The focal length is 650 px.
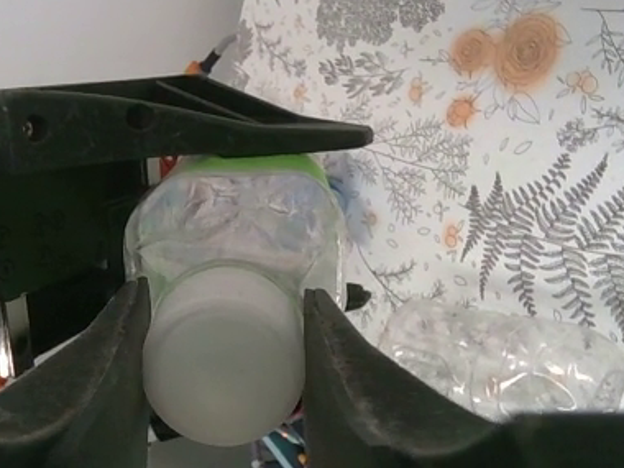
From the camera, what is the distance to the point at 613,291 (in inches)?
13.73

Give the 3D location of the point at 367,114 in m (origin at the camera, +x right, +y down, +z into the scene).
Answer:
(0.041, -0.093, 0.507)

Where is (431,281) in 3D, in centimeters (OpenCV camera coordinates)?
(7.9, 3.2, 44.8)

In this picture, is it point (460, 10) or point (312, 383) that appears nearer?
point (312, 383)

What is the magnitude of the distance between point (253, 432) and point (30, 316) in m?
0.10

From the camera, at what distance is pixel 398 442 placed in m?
0.06

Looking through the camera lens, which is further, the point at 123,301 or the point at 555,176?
the point at 555,176

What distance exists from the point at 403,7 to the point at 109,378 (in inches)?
17.47

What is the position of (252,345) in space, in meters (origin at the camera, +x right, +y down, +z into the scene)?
(-0.012, 0.021, 0.124)

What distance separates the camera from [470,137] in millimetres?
425

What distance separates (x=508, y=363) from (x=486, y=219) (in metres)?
0.09

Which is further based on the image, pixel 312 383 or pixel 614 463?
pixel 312 383

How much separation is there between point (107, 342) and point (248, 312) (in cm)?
3.0

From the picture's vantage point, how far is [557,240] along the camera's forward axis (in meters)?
0.38

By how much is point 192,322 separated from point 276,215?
0.06 metres

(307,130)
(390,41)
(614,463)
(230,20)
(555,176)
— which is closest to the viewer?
(614,463)

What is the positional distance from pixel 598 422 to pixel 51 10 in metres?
0.70

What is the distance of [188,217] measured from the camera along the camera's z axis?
0.556ft

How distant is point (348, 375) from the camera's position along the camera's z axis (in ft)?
0.31

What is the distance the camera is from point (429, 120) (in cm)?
45.5

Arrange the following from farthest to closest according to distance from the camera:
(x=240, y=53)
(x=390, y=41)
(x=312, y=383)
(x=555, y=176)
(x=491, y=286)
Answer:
1. (x=240, y=53)
2. (x=390, y=41)
3. (x=491, y=286)
4. (x=555, y=176)
5. (x=312, y=383)

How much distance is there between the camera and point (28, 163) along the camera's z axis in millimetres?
167

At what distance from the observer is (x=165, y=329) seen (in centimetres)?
12.2
